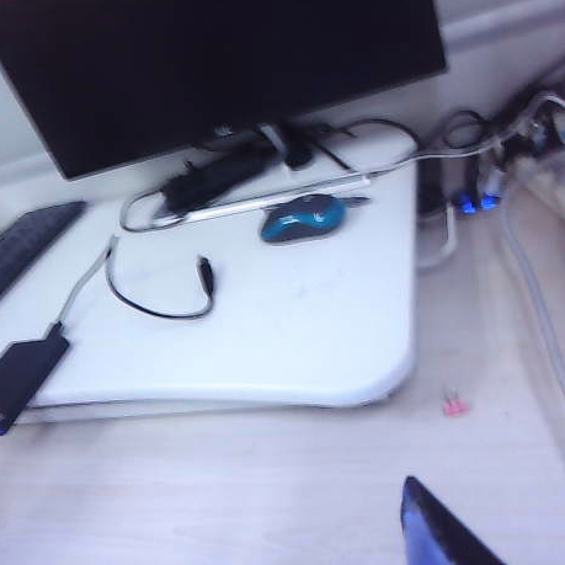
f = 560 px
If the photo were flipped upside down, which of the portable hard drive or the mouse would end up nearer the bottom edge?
the mouse
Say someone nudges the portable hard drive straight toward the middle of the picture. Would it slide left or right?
right
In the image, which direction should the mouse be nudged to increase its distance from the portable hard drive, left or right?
right
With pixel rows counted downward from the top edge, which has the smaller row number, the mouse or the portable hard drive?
the mouse
